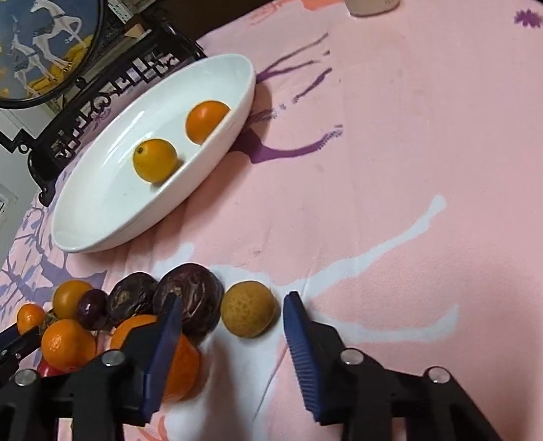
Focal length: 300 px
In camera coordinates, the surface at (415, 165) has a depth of 144 mm.
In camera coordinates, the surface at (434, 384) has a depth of 66 mm.
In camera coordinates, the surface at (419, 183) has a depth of 137 mm.
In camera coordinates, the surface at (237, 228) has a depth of 181 mm.
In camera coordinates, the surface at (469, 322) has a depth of 93 mm.
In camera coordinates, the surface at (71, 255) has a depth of 269 mm.
